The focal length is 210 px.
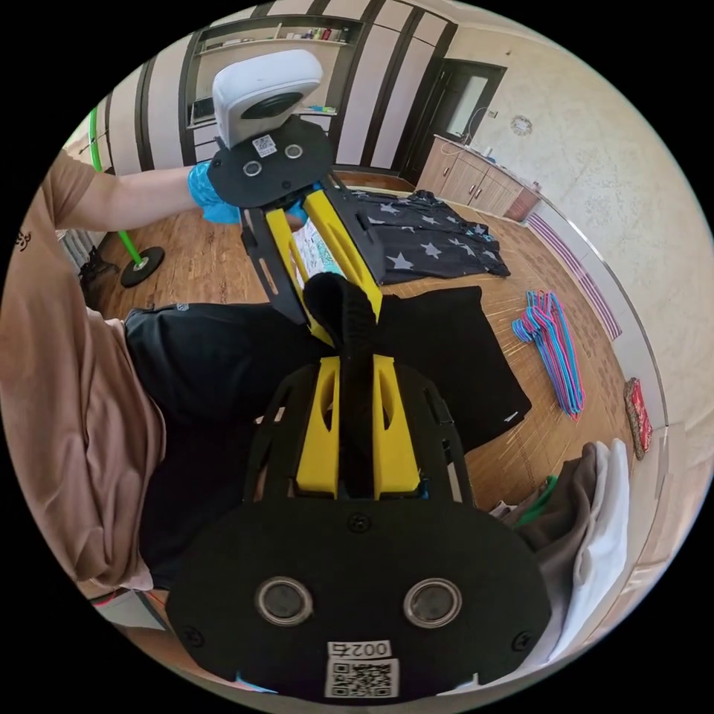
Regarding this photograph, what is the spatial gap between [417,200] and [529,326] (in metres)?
0.609

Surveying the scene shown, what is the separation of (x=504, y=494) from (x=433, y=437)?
35.5cm

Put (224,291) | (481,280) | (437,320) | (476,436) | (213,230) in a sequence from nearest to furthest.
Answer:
(476,436), (437,320), (481,280), (224,291), (213,230)

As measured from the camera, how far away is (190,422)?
0.575 ft

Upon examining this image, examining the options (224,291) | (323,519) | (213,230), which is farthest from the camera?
(213,230)

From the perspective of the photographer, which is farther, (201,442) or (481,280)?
(481,280)

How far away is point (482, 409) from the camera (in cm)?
29.0

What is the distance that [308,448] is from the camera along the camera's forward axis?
68 mm

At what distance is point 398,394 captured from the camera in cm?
9.0

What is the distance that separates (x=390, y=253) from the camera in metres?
0.428

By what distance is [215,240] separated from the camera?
0.983 m

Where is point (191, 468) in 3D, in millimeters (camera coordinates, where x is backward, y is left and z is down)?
(-151, 168, 107)

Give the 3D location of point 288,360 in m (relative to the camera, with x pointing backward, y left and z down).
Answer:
(-0.234, 0.082, -0.001)

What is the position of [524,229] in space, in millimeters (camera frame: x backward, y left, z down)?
(-1033, -1189, -947)

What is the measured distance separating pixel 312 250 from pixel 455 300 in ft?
1.148

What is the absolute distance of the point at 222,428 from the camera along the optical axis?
19.5 cm

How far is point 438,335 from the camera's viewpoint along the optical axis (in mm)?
319

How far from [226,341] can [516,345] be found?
1.842 ft

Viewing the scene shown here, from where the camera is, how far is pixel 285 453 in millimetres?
66

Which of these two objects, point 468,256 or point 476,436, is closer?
point 476,436

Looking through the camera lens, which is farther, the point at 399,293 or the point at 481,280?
the point at 481,280

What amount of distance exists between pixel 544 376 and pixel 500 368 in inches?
8.49

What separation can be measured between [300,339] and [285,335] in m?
0.018
